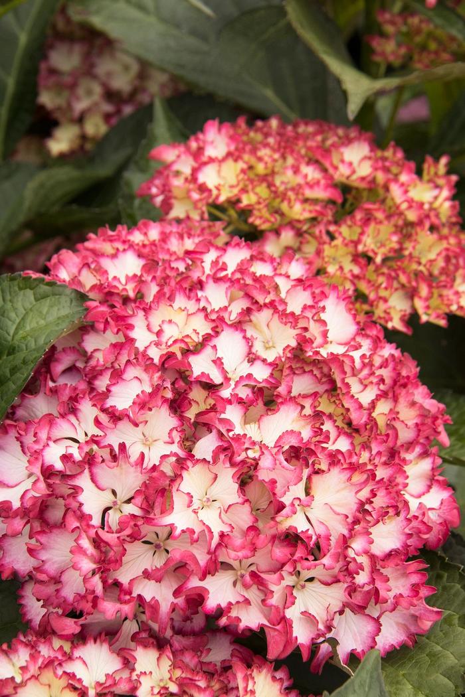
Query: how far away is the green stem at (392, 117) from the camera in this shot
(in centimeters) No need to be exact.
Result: I'd say 58 cm.
